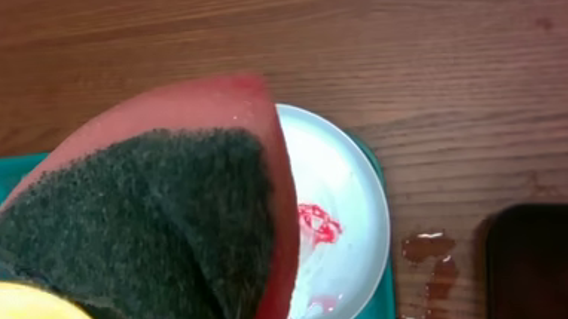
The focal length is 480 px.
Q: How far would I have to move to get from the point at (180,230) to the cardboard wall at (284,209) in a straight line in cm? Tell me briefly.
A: This photo doesn't show any cardboard wall.
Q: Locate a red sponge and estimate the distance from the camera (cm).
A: (158,215), 9.4 centimetres
